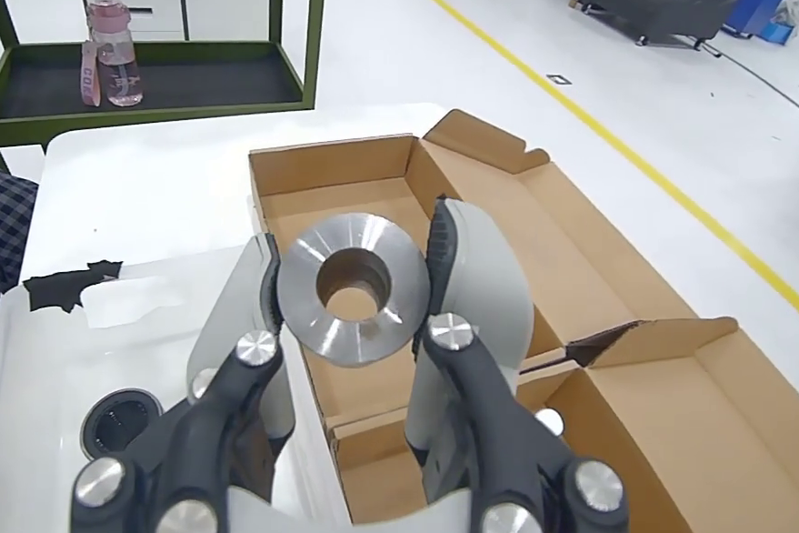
(1) I need the width of the metal cylinder located at (365, 252).
Solution: 3.8 centimetres.
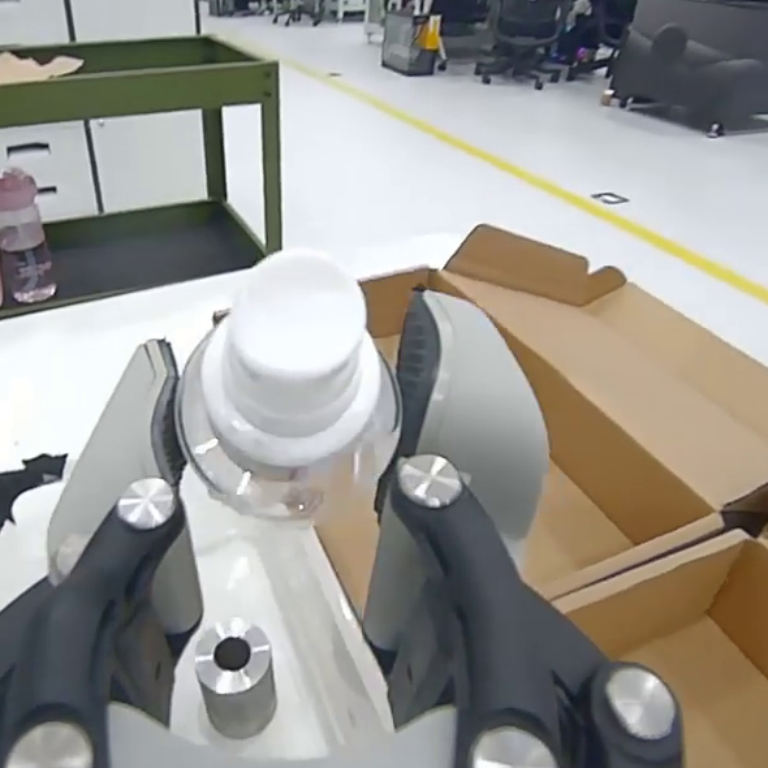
(2) I need the width of the silver metal cylinder located at (234, 654).
Solution: 3.6 centimetres.
